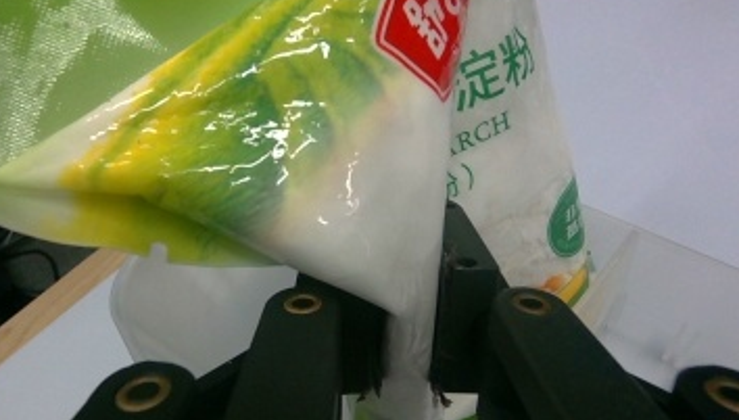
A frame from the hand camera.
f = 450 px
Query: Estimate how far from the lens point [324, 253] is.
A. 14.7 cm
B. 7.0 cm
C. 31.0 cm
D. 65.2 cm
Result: B. 7.0 cm
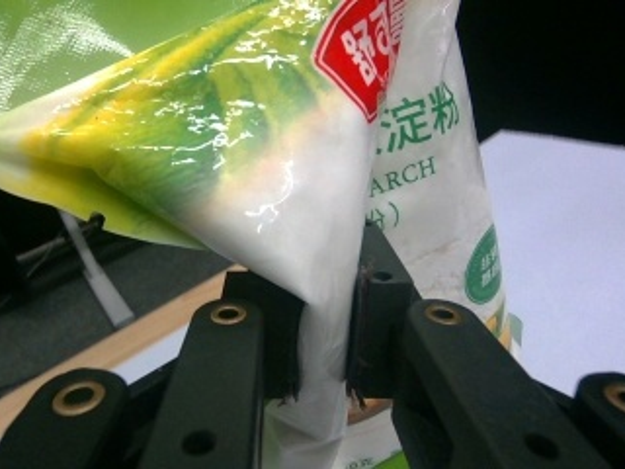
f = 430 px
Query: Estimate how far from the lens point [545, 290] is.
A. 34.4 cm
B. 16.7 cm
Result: A. 34.4 cm
